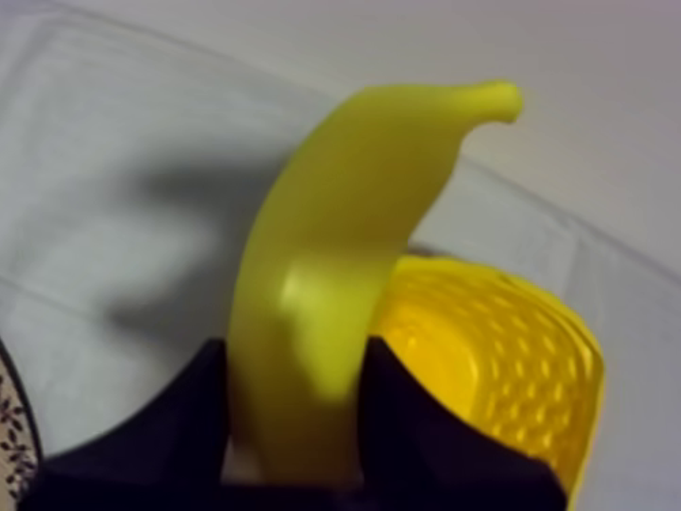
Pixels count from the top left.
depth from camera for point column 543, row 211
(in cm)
38.8
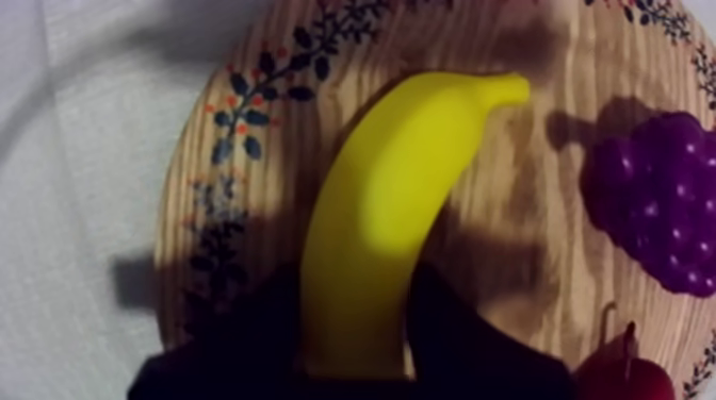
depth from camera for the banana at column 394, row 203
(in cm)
11.1
